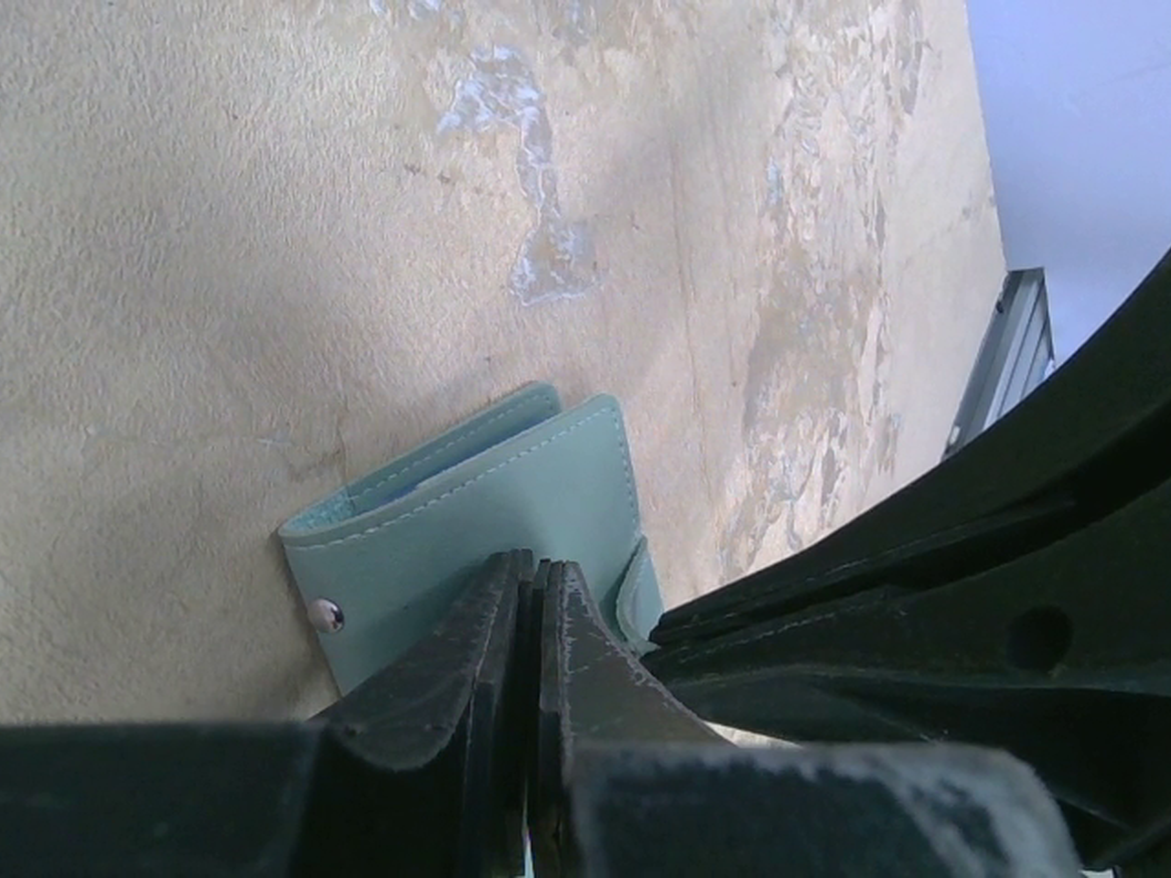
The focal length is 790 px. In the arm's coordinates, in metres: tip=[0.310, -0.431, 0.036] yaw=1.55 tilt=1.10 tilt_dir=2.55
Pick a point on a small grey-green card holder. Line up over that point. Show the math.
Small grey-green card holder: pixel (518, 483)
Going straight down, the gripper lands at: (536, 572)
Gap right in the image ≈ 0.002 m
Gap up in the image ≈ 0.017 m
Image right, in the arm's axes = (cos(yaw), sin(yaw)) = (cos(1.55), sin(1.55)) = (0.021, 1.000)
Image up, in the arm's axes = (-sin(yaw), cos(yaw)) = (-1.000, 0.021)
Move = gap right × image right + gap up × image up = 0.002 × (0.021, 1.000) + 0.017 × (-1.000, 0.021) = (-0.017, 0.002) m
New position = tip + move = (0.310, -0.431) + (-0.017, 0.002) = (0.293, -0.429) m
Length of the move = √((-0.017)² + 0.002²) = 0.017 m
Lined up already (within 0.02 m)? 0.017 < 0.02, so yes
